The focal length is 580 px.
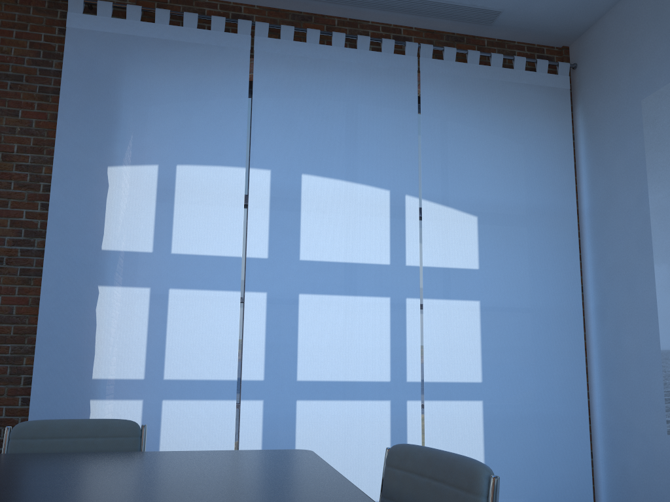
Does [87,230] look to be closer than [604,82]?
Yes

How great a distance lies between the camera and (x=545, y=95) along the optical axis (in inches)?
193

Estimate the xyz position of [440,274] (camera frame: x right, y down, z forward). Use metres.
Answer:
(0.81, 0.01, 4.45)

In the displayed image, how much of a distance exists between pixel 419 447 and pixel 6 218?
136 inches

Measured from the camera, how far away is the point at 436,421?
427 centimetres

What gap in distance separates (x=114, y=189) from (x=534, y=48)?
12.2ft

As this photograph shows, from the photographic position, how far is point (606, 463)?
14.4 feet

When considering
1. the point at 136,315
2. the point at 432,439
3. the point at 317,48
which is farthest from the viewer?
the point at 317,48

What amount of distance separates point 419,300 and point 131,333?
207 centimetres

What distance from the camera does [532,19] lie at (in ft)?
15.6

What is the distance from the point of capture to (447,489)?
1.54 m

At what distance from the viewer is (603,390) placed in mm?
4474

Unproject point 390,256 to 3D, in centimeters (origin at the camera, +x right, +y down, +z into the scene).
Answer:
(42, -13, 439)

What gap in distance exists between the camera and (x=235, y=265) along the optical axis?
163 inches

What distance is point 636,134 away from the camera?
4.25 m

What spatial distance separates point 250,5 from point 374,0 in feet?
3.21

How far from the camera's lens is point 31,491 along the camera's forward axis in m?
1.56

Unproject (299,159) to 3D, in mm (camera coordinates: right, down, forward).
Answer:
(-268, -861, 4365)

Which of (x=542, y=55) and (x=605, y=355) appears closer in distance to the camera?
(x=605, y=355)

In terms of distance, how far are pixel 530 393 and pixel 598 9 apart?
10.1ft

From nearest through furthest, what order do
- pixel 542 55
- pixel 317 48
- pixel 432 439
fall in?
pixel 432 439
pixel 317 48
pixel 542 55

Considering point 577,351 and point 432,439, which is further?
point 577,351

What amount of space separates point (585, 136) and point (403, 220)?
5.82 feet
